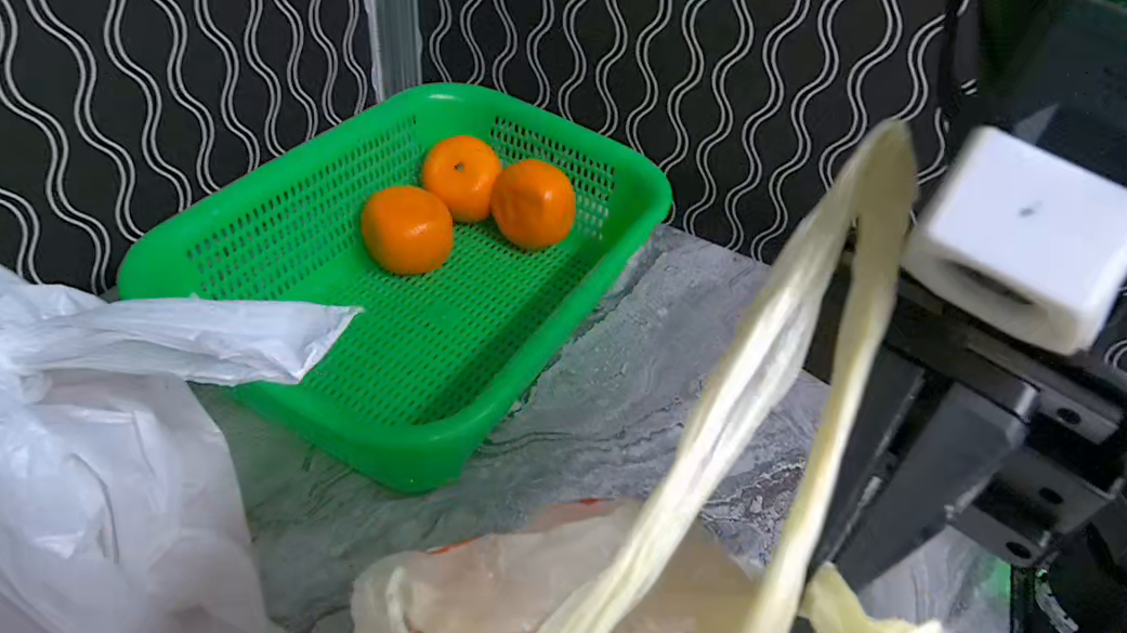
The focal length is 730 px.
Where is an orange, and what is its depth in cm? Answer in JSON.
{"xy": [403, 214], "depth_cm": 61.5}
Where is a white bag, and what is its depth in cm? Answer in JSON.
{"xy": [21, 495], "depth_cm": 29.3}
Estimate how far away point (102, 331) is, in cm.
33.7
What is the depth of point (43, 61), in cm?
50.3
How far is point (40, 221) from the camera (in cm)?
53.8
